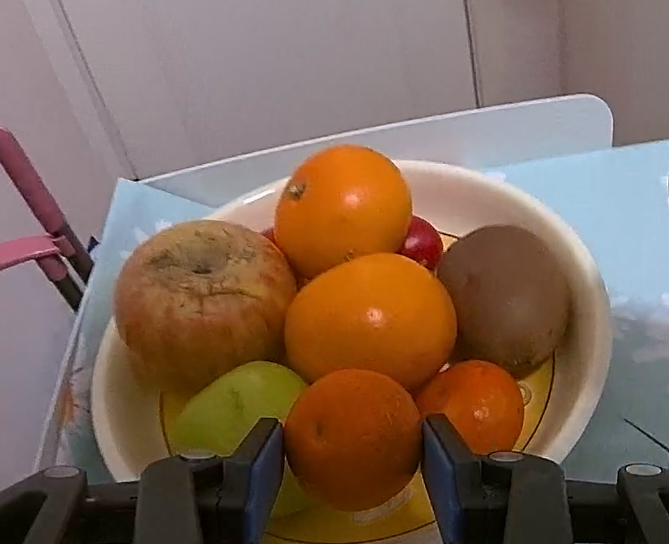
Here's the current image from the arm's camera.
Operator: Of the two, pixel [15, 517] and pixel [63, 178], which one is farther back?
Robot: pixel [63, 178]
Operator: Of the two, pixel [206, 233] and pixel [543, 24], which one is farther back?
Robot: pixel [543, 24]
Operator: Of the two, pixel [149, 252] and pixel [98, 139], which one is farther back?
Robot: pixel [98, 139]
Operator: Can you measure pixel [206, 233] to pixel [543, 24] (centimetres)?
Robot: ~113.2 cm
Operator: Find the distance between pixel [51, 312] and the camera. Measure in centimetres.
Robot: ~102.8 cm
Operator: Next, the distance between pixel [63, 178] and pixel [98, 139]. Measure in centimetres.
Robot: ~15.8 cm
